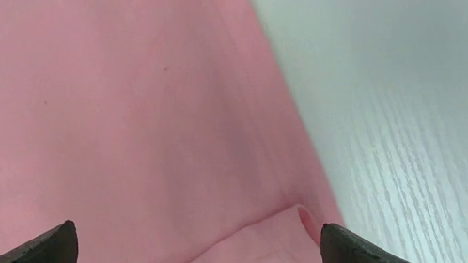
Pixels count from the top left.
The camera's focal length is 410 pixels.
[request] How far does the arm still need to advance before the fingertips are even with the pink cloth at (90, 107)?
[reply] 10.2 cm.
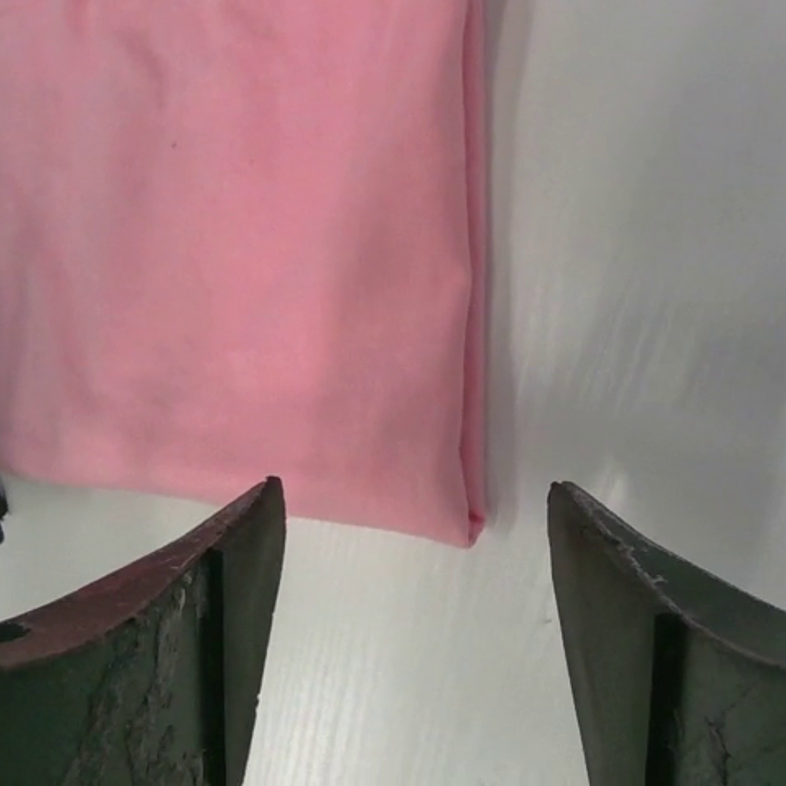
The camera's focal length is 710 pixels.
[request] How far does the arm still need to advance before the fingertips are even with the pink cloth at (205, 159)?
[reply] 10.9 cm.
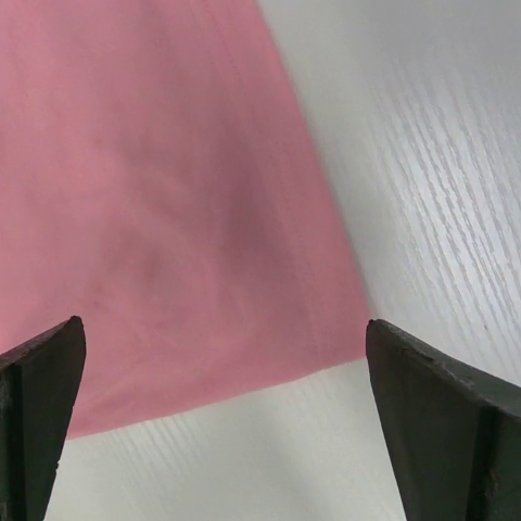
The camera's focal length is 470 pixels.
[request] How far does the arm still need to advance before the fingertips are even with the pink cloth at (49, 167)?
[reply] 7.9 cm.
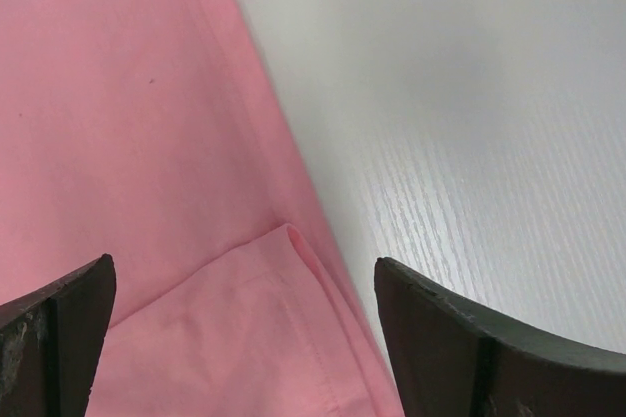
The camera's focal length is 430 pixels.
[request] How far does the arm still need to advance before the fingertips are even with the pink cloth at (59, 129)?
[reply] 10.2 cm.
